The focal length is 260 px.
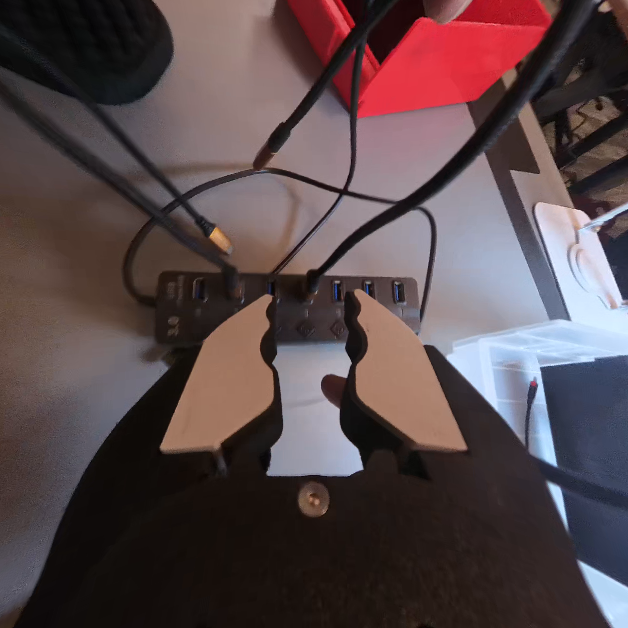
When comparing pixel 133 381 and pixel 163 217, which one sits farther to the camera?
pixel 163 217

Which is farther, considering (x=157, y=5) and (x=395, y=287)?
(x=157, y=5)

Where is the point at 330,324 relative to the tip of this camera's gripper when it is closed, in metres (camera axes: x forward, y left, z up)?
(0.049, -0.013, -0.016)

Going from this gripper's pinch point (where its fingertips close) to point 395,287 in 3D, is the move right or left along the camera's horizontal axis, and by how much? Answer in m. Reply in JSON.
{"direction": "right", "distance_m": 0.067}

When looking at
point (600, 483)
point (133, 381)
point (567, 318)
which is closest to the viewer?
point (133, 381)

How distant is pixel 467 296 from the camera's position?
0.306m

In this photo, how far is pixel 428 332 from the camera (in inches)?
10.67

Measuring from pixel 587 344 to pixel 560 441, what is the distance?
0.426 feet

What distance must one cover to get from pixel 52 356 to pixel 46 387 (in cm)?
1.8

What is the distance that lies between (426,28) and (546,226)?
336 millimetres

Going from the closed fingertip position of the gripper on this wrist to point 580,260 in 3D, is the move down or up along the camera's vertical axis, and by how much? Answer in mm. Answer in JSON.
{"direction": "up", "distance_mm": 73}

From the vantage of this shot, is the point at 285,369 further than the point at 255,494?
Yes

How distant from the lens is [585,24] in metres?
1.195

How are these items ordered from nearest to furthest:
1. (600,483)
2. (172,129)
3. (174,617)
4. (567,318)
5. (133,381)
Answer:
(174,617) → (133,381) → (172,129) → (600,483) → (567,318)

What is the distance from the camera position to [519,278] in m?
0.352

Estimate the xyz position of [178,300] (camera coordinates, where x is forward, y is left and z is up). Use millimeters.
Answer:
(167, 86, 9)

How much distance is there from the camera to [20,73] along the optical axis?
0.615ft

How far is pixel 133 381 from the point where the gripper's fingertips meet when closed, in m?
0.129

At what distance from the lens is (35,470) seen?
14.3 centimetres

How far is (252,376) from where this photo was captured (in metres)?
0.081

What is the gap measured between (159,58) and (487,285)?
0.400 metres

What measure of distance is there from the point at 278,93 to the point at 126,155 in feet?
0.558

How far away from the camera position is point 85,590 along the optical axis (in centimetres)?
3.9

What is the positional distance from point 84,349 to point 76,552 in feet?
0.516

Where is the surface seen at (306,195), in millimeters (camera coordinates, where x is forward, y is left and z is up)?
(258, 7, 116)

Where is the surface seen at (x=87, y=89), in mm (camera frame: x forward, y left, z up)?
(196, 169, 167)

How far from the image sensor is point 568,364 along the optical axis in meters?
0.280
